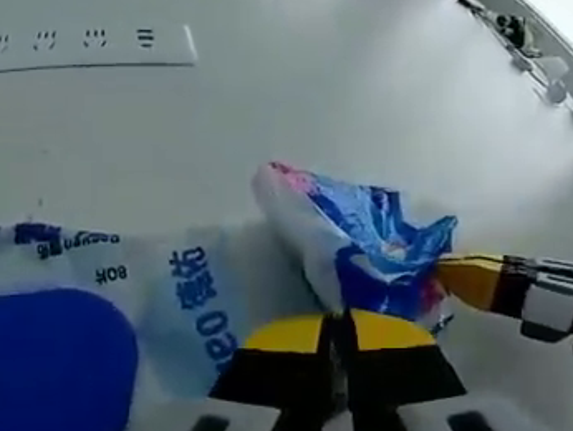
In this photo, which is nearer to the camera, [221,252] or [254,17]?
[221,252]

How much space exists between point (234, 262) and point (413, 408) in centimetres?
9.5

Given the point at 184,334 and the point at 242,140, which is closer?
the point at 184,334

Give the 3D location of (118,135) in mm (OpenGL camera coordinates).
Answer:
(-102, 43, -187)

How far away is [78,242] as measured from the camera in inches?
5.48

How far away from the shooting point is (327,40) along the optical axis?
344mm

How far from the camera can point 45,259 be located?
0.422 ft

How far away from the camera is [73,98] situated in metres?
0.184

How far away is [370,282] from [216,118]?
0.491ft

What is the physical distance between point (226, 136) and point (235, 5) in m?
0.186

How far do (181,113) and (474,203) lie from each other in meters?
0.264

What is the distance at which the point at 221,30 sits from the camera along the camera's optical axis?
0.279m

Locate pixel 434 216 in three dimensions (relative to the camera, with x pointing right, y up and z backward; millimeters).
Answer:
(117, -3, -260)

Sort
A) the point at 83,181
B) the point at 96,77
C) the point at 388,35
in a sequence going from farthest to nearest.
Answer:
1. the point at 388,35
2. the point at 96,77
3. the point at 83,181

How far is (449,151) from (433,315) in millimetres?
198

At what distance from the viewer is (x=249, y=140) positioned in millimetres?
226

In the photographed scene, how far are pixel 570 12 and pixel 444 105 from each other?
191.4 centimetres

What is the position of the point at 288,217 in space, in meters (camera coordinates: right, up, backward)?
(0.001, -0.001, -0.144)

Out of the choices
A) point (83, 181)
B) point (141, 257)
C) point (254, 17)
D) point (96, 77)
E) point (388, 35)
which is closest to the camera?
point (141, 257)

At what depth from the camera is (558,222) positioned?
0.357 meters

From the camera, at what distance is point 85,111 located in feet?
0.603

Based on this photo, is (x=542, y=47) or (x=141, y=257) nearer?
(x=141, y=257)

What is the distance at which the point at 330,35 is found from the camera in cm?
35.5
